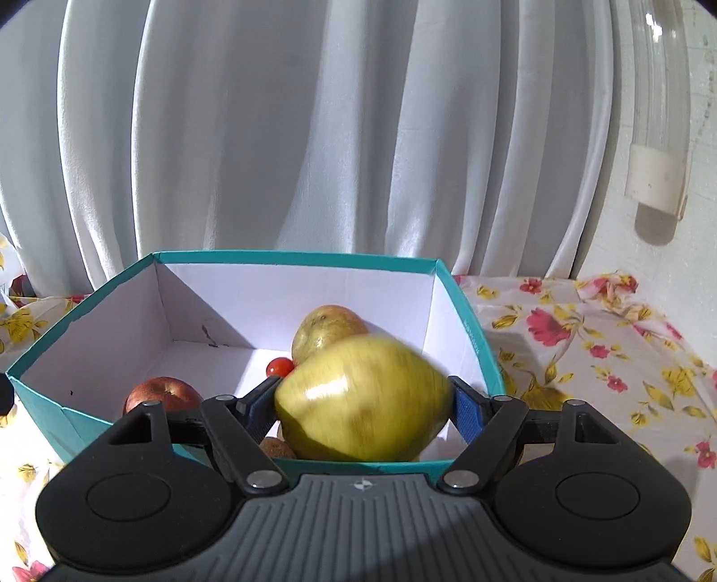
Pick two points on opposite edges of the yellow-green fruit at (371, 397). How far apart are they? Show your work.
True size ≈ 6.3 cm
Endpoints: (275, 397), (452, 397)
Apparent size = 452 - 275 = 177 px
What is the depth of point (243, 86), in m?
0.324
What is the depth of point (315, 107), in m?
0.361
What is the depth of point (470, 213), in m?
0.450
